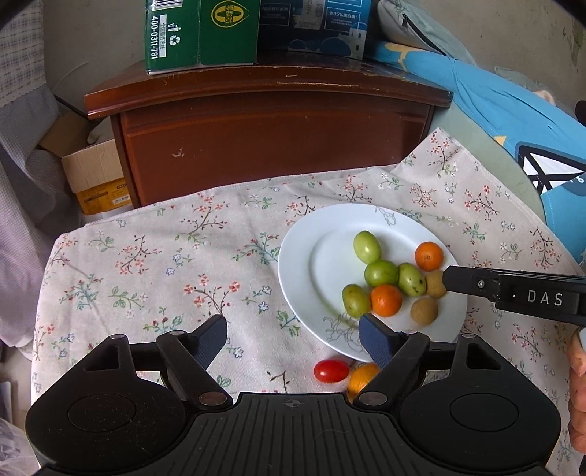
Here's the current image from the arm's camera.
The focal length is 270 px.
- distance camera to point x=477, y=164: 31.3 centimetres.
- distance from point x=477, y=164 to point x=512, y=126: 8.3 centimetres.
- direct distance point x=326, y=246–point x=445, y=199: 23.6 centimetres.
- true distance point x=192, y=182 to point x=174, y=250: 9.6 centimetres.
